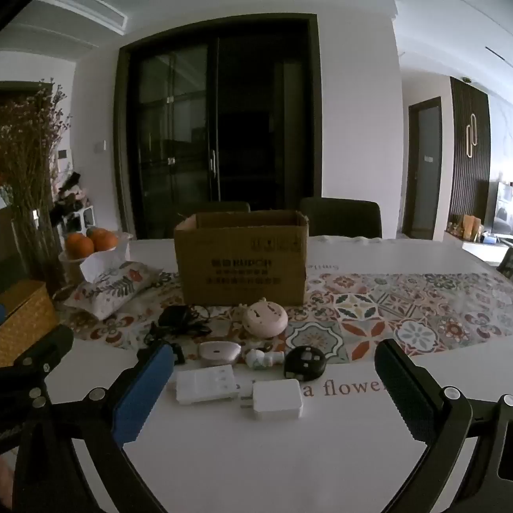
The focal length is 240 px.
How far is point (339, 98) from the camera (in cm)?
125.8
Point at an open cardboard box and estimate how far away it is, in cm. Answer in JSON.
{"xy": [242, 260], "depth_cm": 40.3}
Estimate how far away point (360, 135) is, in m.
1.36
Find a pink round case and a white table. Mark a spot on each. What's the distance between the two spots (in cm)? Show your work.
Pink round case: pixel (264, 318), depth ≈ 36.3 cm
White table: pixel (347, 454), depth ≈ 19.1 cm
Offset in the image plane ≈ 14.8 cm
Depth offset = 36.3 - 19.1 = 17.2 cm
Distance = sqrt(offset in the image plane^2 + depth offset^2) = sqrt(14.8^2 + 17.2^2) = 22.7 cm
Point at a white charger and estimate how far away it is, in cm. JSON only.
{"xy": [206, 383], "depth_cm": 26.7}
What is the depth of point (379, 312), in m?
0.42
